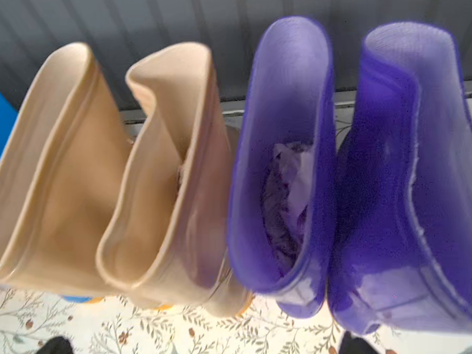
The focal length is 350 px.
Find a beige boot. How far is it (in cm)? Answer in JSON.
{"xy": [47, 206], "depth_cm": 22.4}
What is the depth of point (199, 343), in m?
0.403
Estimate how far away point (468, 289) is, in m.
0.143
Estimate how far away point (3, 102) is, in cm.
30.3
